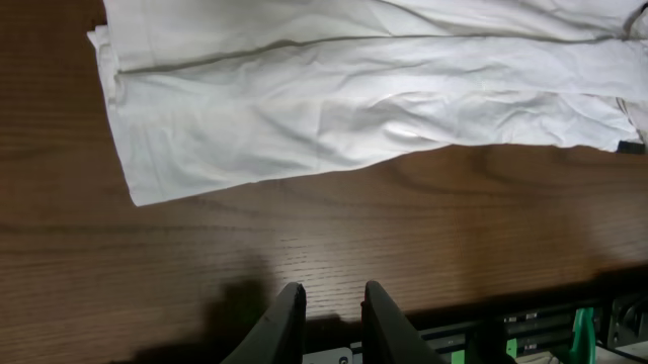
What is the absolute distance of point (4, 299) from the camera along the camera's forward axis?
10.66 inches

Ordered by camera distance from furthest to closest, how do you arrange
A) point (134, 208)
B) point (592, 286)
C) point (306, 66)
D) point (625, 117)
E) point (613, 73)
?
point (592, 286) > point (625, 117) > point (613, 73) > point (134, 208) > point (306, 66)

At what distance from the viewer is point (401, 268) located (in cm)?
33.4

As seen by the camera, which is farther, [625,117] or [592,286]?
[592,286]

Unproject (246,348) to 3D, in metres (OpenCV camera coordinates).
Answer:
(-0.015, 0.031, 0.061)

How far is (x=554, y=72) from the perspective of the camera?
0.973ft

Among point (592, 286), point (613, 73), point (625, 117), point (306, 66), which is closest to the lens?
point (306, 66)

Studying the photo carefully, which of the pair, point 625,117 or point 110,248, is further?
point 625,117

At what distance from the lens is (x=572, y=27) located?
0.30 meters

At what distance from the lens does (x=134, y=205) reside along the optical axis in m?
0.27

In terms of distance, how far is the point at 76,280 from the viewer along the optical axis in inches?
10.95

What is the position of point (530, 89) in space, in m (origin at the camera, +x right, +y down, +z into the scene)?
(0.188, -0.086, 0.301)

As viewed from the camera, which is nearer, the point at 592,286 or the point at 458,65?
the point at 458,65

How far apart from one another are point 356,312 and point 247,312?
0.11 metres

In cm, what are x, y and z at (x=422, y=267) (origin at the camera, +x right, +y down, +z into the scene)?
(9.9, 8.7, 33.8)

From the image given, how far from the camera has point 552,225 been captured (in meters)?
0.36

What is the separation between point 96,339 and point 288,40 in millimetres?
309

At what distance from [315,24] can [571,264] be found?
0.38 m

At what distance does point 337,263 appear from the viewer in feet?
1.05

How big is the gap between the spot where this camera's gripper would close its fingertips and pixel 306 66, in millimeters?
201

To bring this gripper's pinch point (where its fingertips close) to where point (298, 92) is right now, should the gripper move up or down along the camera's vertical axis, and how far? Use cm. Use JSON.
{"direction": "up", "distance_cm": 10.6}

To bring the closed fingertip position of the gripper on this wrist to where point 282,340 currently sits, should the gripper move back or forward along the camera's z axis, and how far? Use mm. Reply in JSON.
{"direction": "back", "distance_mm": 29}

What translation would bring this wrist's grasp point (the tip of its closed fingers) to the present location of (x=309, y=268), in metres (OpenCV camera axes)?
(-0.016, 0.048, 0.220)

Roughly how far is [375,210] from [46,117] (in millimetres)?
281

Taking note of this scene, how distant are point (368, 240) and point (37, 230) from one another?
281 millimetres

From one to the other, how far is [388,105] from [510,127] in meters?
0.12

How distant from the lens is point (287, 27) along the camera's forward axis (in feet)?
0.83
